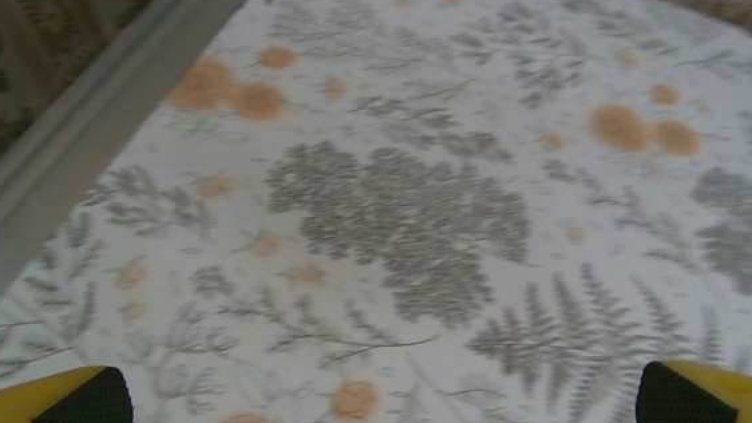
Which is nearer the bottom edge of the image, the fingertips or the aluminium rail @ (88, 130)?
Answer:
The fingertips
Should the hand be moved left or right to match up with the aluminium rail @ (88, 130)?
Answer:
Left
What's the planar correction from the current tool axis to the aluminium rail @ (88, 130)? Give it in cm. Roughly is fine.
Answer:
Left 17cm and down 3cm
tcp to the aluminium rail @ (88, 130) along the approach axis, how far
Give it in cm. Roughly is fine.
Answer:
About 23cm
